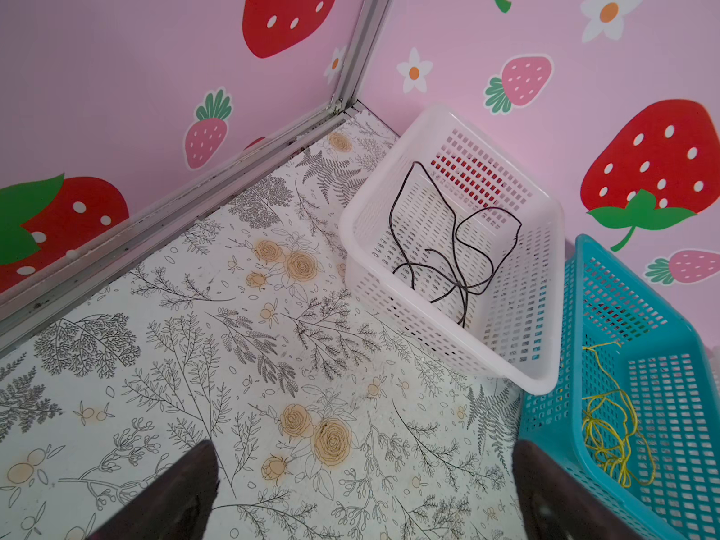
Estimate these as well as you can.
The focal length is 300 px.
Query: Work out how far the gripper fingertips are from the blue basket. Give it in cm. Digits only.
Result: 27.9
